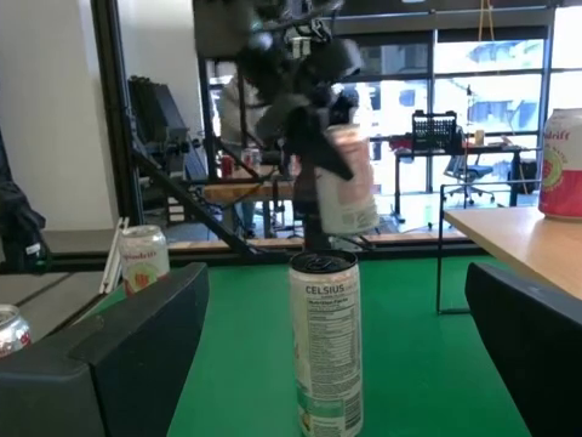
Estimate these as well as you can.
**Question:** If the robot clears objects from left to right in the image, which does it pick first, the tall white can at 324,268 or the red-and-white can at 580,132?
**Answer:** The tall white can.

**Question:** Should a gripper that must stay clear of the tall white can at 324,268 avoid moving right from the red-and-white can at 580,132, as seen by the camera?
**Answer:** No.

